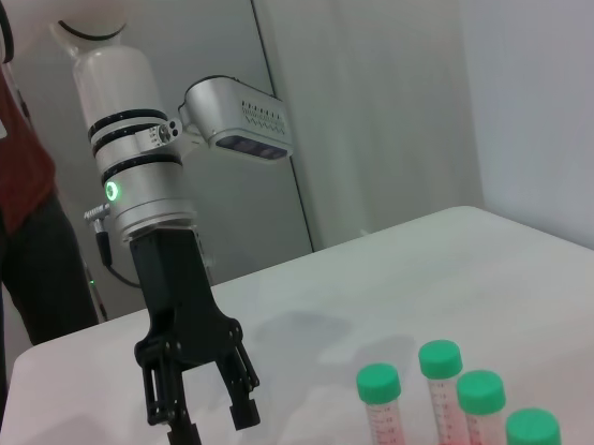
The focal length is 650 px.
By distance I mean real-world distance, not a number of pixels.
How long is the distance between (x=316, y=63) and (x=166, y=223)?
1213 mm

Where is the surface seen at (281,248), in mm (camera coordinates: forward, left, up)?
(1988, 48, -79)

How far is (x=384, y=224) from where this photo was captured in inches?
60.11

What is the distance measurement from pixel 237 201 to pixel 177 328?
4.970 ft

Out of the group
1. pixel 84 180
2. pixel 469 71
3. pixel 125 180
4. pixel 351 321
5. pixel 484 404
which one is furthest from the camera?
pixel 84 180

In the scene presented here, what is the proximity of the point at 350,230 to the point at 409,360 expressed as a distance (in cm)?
118.4

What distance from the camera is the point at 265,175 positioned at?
191.1 centimetres

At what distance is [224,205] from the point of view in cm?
191.7

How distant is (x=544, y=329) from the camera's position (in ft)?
1.79

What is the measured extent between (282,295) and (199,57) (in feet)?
4.01

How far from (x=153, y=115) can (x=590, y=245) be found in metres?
0.48

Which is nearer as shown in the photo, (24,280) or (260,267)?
(24,280)

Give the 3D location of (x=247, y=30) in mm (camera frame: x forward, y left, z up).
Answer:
(1795, 136, 525)

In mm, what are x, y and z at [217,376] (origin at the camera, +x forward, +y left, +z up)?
(583, 71, -138)

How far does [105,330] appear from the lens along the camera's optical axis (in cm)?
72.9

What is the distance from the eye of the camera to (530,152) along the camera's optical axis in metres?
0.73

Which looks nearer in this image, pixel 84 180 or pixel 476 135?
pixel 476 135

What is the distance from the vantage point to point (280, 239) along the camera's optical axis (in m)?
1.98

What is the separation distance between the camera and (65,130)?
5.788 feet

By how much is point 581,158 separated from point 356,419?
0.37 metres

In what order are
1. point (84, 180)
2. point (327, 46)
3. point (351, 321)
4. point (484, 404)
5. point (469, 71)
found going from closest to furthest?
point (484, 404) < point (351, 321) < point (469, 71) < point (327, 46) < point (84, 180)

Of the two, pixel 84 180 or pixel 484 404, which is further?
pixel 84 180

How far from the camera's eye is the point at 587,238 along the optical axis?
2.234 ft
